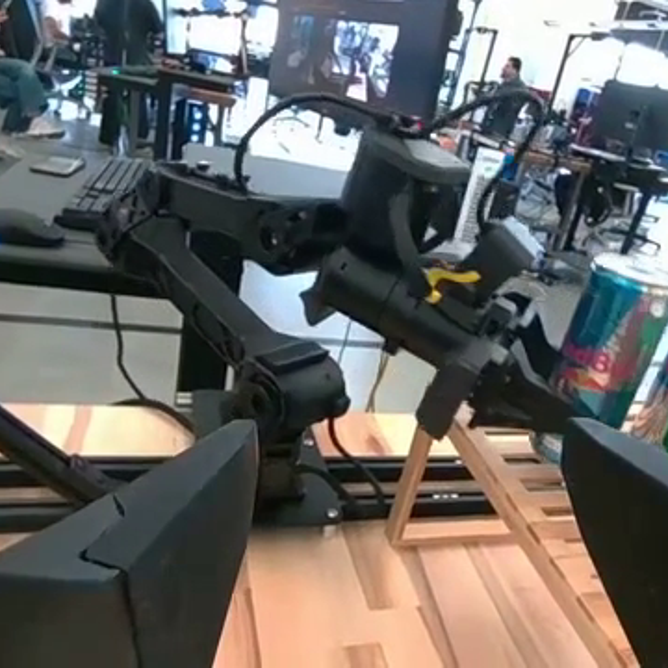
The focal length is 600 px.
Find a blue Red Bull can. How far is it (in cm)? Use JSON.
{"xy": [631, 290], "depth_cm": 35.7}
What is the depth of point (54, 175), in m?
1.11
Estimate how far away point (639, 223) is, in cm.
445.0
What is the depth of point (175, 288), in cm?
54.5
